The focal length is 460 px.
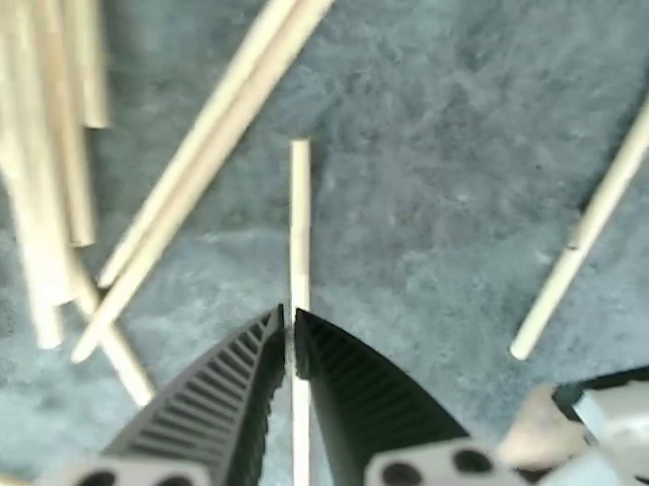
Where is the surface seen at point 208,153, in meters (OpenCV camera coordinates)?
(-0.030, -0.024, 0.120)

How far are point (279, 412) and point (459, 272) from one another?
82mm

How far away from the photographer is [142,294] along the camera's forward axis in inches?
5.63

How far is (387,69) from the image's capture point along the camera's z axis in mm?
116

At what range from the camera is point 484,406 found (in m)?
0.169

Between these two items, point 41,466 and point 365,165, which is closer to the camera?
point 365,165

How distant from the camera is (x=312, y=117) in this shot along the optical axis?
12.0cm

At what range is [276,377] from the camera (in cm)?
11.6

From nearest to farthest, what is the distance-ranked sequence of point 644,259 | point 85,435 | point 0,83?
point 0,83 → point 644,259 → point 85,435

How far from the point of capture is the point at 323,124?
12.1 cm

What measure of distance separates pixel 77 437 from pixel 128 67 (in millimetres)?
135

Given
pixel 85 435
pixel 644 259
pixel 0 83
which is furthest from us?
pixel 85 435

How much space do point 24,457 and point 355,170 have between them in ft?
0.543

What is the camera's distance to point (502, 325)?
0.153 meters

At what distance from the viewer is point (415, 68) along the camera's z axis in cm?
11.6

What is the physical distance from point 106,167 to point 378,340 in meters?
0.098

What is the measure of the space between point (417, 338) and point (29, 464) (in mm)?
155

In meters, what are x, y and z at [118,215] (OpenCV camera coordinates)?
(-0.058, -0.008, 0.131)

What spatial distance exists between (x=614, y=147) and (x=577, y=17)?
0.037 meters

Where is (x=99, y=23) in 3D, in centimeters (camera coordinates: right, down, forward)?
(-5.2, -5.2, 10.8)

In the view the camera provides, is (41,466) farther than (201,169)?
Yes

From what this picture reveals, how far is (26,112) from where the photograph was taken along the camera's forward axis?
112mm
